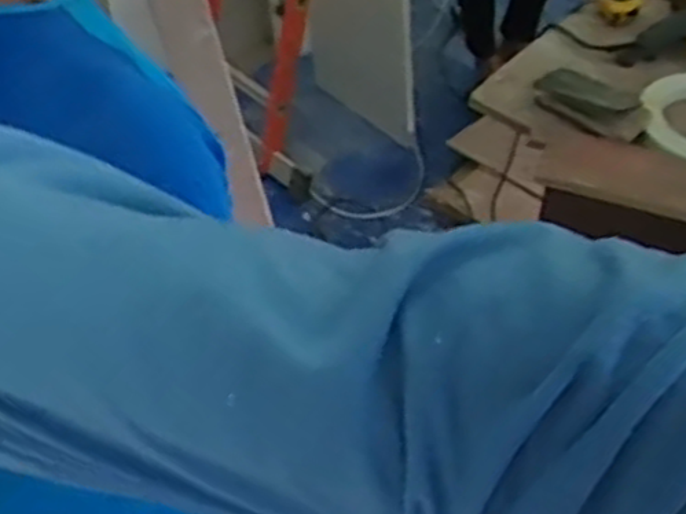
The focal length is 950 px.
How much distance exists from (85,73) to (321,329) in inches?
14.48

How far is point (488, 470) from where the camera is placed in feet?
0.75

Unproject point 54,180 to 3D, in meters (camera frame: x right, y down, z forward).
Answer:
(-0.081, -0.022, 0.271)

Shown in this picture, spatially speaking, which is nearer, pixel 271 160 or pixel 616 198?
pixel 616 198

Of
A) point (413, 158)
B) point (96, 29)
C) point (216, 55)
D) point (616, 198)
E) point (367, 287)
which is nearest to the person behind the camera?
point (367, 287)

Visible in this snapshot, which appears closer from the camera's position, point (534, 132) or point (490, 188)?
point (534, 132)

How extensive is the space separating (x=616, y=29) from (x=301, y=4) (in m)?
1.13

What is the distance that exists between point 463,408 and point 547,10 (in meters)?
2.62

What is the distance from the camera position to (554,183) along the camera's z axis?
1267mm

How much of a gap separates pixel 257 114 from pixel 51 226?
7.846 feet

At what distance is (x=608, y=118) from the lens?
53.24 inches

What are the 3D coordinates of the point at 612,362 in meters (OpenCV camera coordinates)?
(0.061, 0.024, 0.214)

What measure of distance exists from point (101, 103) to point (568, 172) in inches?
33.51

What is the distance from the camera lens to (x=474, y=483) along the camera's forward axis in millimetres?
230

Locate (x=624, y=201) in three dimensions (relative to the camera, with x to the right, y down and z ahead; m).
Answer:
(0.372, -0.073, 1.247)

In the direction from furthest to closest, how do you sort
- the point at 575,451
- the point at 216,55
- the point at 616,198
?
the point at 616,198 → the point at 216,55 → the point at 575,451

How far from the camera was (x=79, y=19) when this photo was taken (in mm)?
565

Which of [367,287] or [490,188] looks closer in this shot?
[367,287]

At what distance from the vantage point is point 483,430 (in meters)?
0.23

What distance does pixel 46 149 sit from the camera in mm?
282

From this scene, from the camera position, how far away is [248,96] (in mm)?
2583

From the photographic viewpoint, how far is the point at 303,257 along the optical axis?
0.822ft
